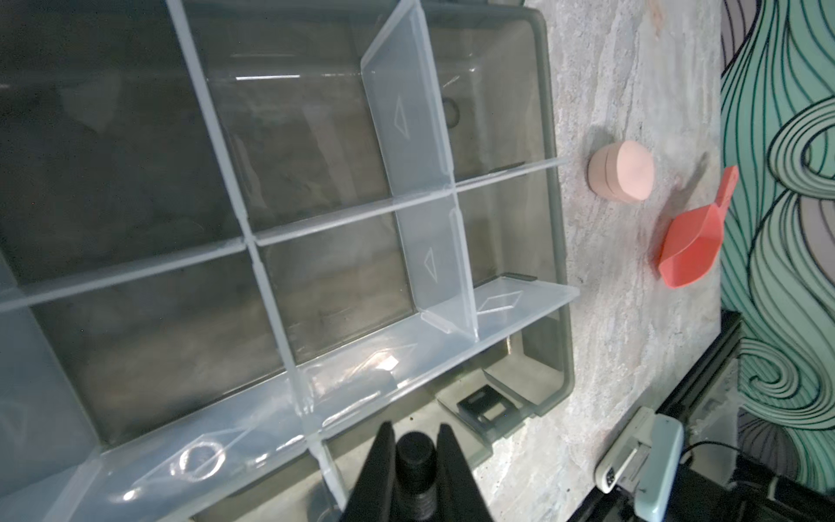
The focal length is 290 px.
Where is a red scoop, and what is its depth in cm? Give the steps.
Pixel: (692, 244)
Edge pixels: (675, 217), (723, 233)
Size in the image = √((723 - 675)² + (233 - 217)²) = 51 px
Physical size ≈ 5.1 cm
Depth = focal length × physical size / size in the image = 290 × 5.1 / 51 = 29.0 cm
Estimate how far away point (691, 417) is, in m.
0.40
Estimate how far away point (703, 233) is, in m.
0.31
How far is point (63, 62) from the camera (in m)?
0.10
